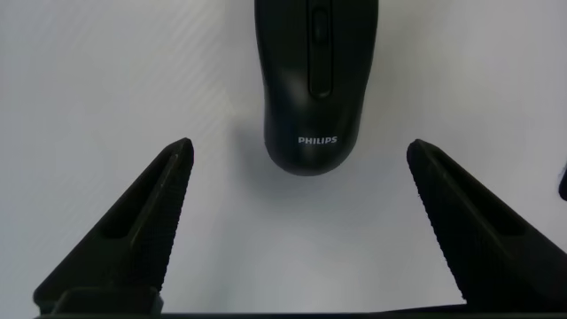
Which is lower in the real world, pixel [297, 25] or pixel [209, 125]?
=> It's pixel [209, 125].
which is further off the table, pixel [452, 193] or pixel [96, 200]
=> Pixel [452, 193] is higher.
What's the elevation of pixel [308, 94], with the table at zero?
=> It's 35 mm up.
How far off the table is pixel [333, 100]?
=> Its height is 36 mm.
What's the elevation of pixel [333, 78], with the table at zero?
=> Its height is 35 mm.
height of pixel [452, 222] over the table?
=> It's 102 mm up.
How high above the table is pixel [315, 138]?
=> It's 36 mm up.
